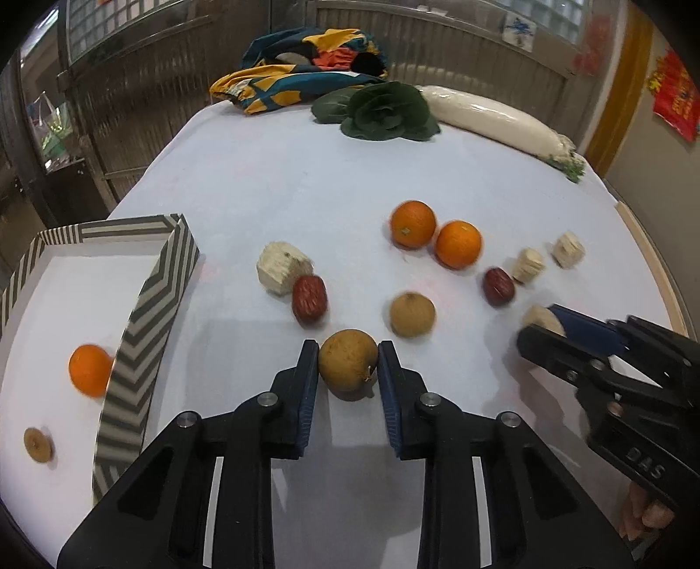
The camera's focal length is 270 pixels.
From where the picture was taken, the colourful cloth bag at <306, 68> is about 33 cm away.
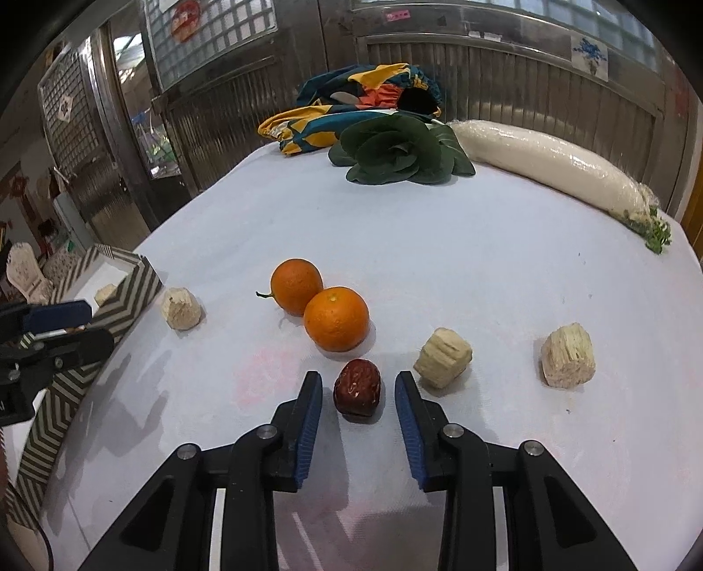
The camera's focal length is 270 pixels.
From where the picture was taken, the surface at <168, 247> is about 25 cm away.
